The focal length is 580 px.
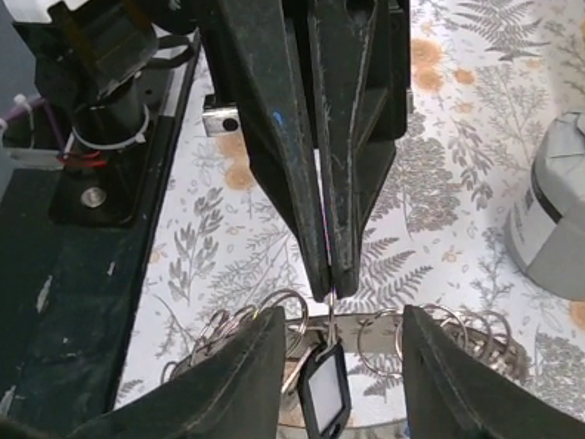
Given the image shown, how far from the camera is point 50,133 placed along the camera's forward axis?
0.546m

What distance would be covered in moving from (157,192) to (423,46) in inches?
12.53

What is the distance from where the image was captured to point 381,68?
17.2 cm

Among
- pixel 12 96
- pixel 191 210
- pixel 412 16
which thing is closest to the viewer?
pixel 191 210

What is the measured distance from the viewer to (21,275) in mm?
466

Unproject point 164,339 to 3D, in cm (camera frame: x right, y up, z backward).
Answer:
(-9.3, -8.8, -43.1)

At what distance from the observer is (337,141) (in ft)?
0.515

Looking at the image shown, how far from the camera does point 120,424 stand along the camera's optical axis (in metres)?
0.074

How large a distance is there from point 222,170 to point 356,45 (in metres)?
0.371

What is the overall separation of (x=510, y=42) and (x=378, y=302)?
354 millimetres

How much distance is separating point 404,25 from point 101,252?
351mm

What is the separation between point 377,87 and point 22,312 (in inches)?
14.63

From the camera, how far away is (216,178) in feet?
1.694

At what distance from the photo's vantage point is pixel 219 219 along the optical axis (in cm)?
49.1

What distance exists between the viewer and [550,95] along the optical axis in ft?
1.879

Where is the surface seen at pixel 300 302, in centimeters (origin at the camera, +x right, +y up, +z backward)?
(0.7, -6.2, -43.7)

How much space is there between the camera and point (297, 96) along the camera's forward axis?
0.161 meters

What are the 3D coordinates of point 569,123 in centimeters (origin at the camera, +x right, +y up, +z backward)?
(19.4, 6.8, -39.2)

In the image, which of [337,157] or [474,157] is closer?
[337,157]

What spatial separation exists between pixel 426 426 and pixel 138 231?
421mm

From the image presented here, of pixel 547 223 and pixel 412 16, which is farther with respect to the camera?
pixel 412 16

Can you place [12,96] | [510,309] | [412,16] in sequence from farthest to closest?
[412,16], [12,96], [510,309]

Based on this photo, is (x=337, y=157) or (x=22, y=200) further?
(x=22, y=200)
